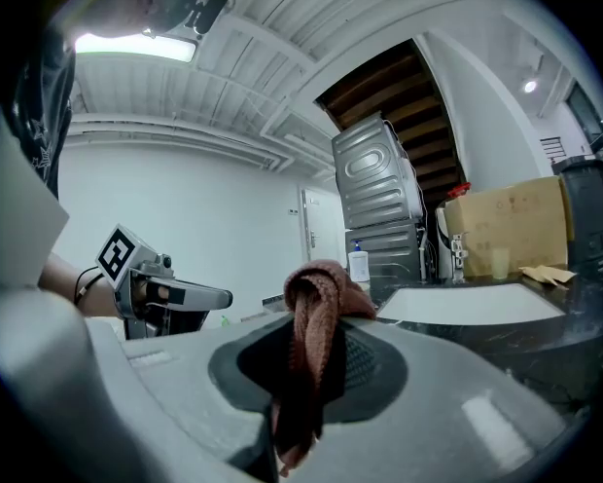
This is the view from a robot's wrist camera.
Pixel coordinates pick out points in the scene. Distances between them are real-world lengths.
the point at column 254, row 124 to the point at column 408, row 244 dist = 2.43 meters.
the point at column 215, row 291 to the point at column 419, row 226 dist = 1.04 meters.
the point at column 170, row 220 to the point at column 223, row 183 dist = 0.90 meters.
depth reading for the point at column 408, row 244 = 0.76 meters.
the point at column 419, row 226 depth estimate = 0.75 meters.
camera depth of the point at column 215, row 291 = 0.17 meters.
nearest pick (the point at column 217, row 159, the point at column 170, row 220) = The point at column 170, row 220.
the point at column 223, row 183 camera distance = 1.98 meters.
